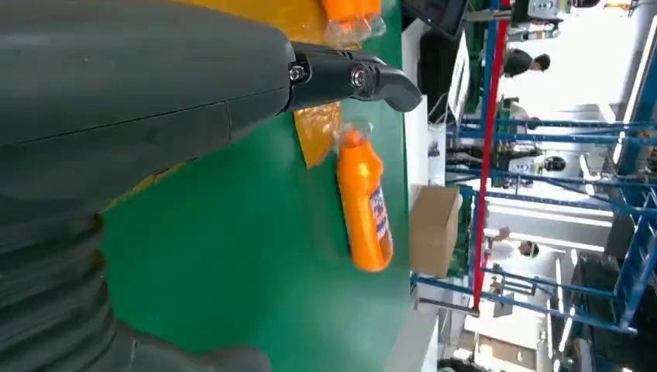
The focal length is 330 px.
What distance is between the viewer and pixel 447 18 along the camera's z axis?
0.787 meters

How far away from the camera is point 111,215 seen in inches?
9.66

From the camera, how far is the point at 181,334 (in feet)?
1.035

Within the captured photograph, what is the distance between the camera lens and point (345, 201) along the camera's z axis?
572 mm

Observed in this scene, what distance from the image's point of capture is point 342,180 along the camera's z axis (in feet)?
1.811

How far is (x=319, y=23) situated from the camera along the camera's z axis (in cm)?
45.1

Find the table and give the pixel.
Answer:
(263, 232)

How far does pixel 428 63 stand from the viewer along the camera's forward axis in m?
0.925

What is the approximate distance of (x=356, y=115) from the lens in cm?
59.8
